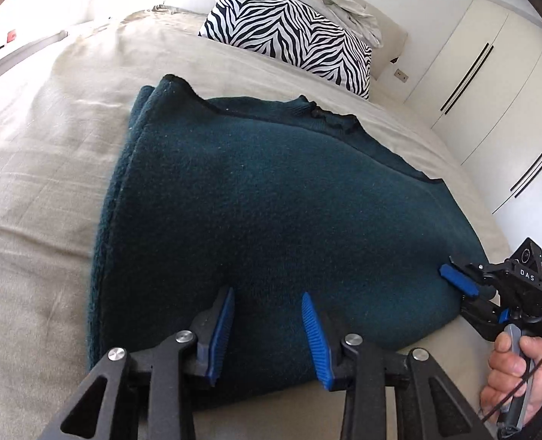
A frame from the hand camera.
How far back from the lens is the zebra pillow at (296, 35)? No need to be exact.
0.54 m

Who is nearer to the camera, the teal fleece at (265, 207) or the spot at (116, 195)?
the spot at (116, 195)

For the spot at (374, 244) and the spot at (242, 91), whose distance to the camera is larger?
the spot at (242, 91)

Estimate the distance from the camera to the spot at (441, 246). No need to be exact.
0.20 m

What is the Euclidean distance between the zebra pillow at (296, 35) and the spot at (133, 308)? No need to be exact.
0.77 m

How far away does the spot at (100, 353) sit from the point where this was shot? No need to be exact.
0.06 m

